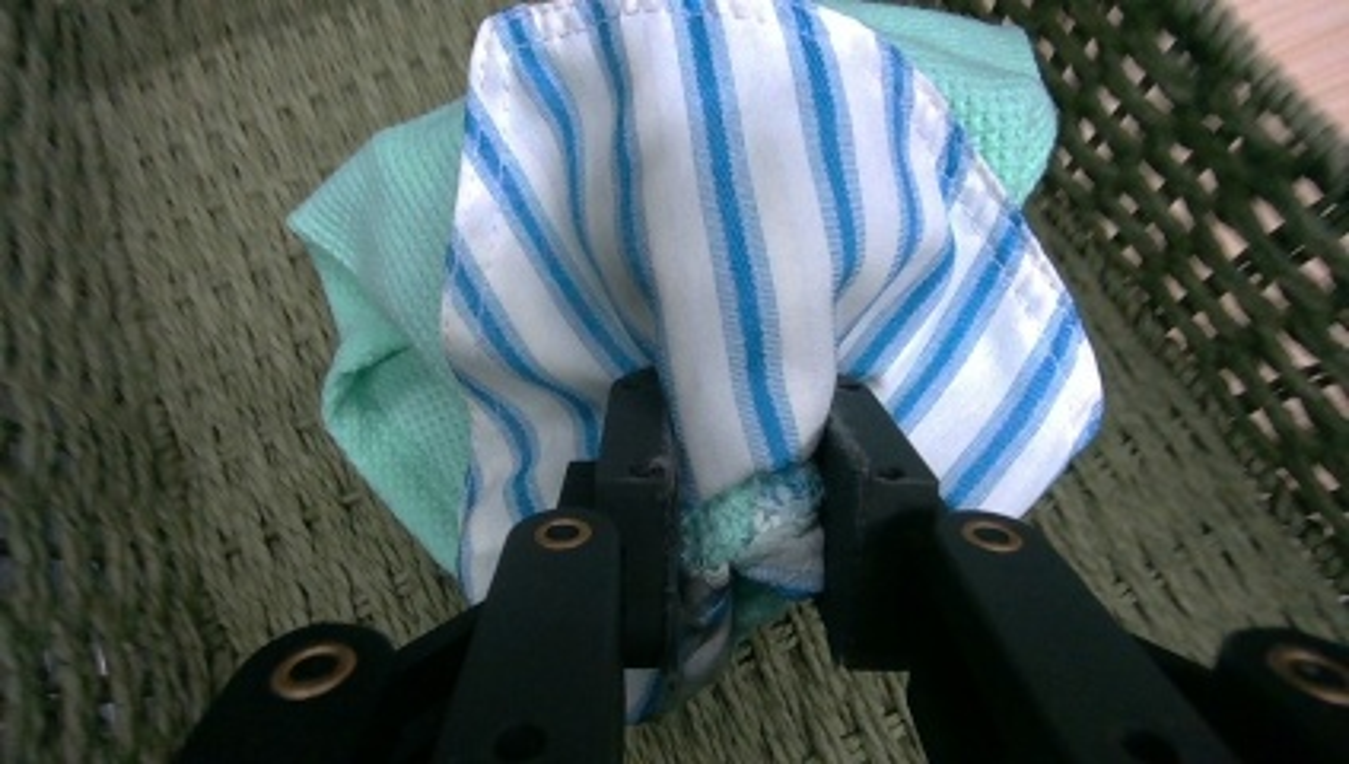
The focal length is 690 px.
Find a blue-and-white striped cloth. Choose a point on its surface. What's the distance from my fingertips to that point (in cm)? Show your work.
Where the fingertips would meet: at (733, 428), depth ≈ 11.4 cm
Blue-and-white striped cloth: at (736, 224), depth ≈ 8.6 cm
Forward = object depth - fingertip depth = 8.6 - 11.4 = -2.8 cm
Right of the fingertips ≈ -0.2 cm
Down from the fingertips ≈ -2.7 cm
Total distance = √(forward² + right² + down²) = √((-2.8)² + (-0.2)² + (-2.7)²) = 3.9 cm
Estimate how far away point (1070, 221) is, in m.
0.196
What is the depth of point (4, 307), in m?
0.151
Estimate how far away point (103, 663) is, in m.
0.136
